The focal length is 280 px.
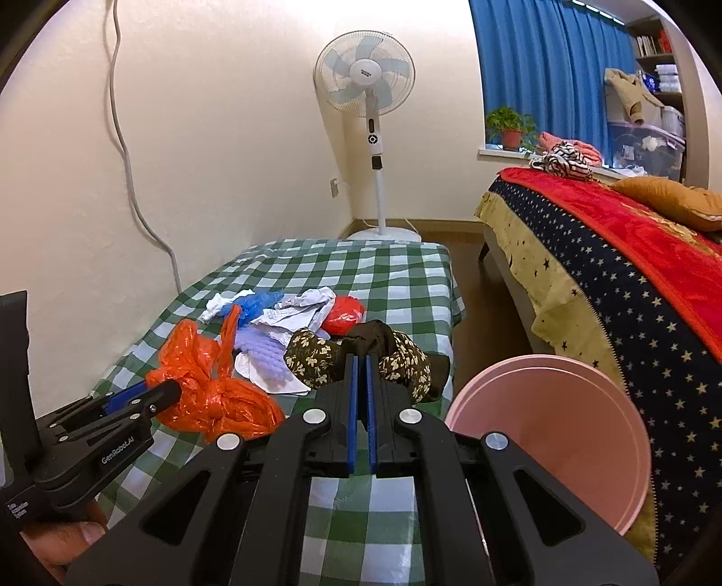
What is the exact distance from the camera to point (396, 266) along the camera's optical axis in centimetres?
47.8

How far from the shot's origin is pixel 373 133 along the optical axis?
1.132 meters

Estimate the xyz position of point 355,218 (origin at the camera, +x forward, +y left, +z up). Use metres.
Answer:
(1.600, 0.030, 0.461)

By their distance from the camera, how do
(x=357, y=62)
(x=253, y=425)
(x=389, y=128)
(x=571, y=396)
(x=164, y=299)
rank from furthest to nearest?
1. (x=389, y=128)
2. (x=357, y=62)
3. (x=164, y=299)
4. (x=571, y=396)
5. (x=253, y=425)

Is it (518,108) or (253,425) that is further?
(518,108)

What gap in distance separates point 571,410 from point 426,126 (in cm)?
142.6

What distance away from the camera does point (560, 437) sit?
0.899 feet

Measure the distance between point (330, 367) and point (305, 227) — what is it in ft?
3.102

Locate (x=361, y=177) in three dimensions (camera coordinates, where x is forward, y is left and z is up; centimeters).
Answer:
(146.2, -0.4, 66.9)

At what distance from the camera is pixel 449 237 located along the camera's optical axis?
4.864ft

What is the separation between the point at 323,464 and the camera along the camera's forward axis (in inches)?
2.59

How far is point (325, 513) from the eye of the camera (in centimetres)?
15.8

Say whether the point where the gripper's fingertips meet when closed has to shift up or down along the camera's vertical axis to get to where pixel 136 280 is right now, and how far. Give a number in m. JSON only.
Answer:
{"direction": "up", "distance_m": 0.063}

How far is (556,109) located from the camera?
52.89 inches

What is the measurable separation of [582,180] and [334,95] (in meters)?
1.041

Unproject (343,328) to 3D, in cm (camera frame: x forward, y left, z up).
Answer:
(33.3, 2.0, -3.9)

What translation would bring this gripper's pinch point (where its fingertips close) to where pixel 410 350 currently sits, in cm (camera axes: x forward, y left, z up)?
(1.2, -2.5, 0.8)

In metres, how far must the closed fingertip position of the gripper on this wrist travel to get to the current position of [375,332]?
0.021

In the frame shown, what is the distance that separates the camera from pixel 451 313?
1.173 feet

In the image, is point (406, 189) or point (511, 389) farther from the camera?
point (406, 189)

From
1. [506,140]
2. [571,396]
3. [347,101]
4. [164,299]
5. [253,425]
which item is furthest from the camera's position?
[506,140]

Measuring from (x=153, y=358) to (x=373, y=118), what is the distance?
1253 millimetres

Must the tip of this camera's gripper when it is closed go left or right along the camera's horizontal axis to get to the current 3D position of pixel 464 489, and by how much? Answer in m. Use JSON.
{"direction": "right", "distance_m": 0.023}

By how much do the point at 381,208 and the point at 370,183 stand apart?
0.785 ft

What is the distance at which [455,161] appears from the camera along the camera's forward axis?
4.300ft

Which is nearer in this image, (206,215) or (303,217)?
(206,215)

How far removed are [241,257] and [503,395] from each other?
1.969 ft
